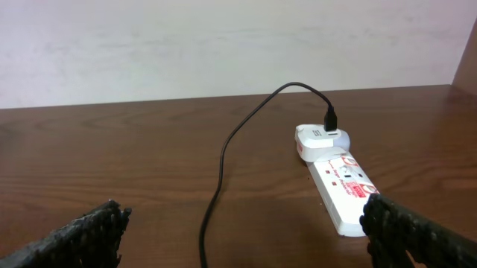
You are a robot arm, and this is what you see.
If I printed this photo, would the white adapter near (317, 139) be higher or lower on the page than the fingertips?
Higher
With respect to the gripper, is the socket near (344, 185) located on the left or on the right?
Right
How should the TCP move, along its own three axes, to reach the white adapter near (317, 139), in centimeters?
10.9 cm right / 7.5 cm down / 22.7 cm forward
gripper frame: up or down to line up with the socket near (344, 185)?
Down
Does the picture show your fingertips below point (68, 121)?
Yes
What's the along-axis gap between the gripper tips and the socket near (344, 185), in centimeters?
17.0 cm
